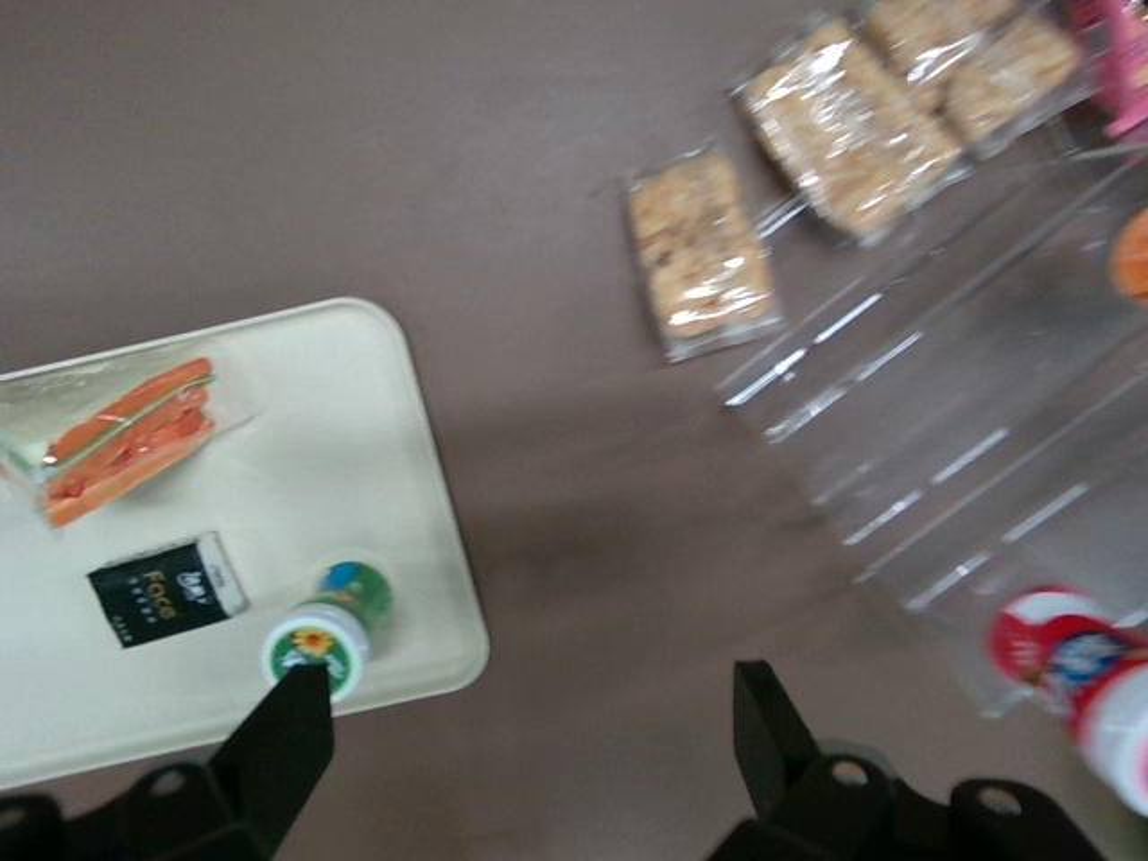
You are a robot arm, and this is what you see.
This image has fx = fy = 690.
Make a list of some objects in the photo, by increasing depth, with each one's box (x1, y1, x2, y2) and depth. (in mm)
- red and white bottle: [987, 587, 1148, 816]; 259 mm
- packaged sandwich: [0, 343, 251, 527]; 345 mm
- black small box: [88, 533, 246, 648]; 421 mm
- white tray: [0, 300, 488, 787]; 435 mm
- clear plastic tray: [723, 149, 1148, 710]; 443 mm

